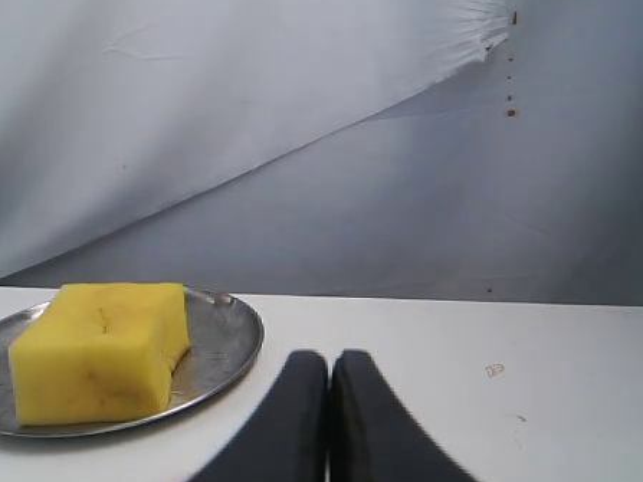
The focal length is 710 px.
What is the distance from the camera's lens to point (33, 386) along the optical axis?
1.705 ft

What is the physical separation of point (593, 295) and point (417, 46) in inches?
16.20

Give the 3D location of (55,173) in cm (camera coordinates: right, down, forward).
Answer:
(-36.6, -9.3, 97.8)

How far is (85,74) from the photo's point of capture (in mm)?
917

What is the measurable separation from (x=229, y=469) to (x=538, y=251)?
92.7 cm

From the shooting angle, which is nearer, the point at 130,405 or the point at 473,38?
the point at 130,405

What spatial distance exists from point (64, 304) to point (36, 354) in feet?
0.245

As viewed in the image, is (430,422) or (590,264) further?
(590,264)

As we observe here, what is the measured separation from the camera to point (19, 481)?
0.470m

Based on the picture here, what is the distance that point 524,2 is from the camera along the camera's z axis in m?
0.857

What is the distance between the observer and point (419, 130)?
3.027ft

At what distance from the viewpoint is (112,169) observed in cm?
96.4

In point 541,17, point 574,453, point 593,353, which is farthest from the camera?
point 541,17

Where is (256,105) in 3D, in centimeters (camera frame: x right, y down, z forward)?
(-8.4, -17.6, 92.2)

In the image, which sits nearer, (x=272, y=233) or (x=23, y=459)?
(x=23, y=459)

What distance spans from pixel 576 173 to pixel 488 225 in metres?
0.128

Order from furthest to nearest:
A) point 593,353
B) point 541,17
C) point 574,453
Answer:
point 541,17
point 593,353
point 574,453

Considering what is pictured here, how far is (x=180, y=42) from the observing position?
2.931ft

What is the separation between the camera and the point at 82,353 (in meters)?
0.516

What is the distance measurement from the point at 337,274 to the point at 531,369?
44.8 cm

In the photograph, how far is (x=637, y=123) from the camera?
0.883 m

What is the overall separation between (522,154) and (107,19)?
0.553m

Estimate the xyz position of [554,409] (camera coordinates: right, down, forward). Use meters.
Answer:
(0.174, 0.126, 0.532)
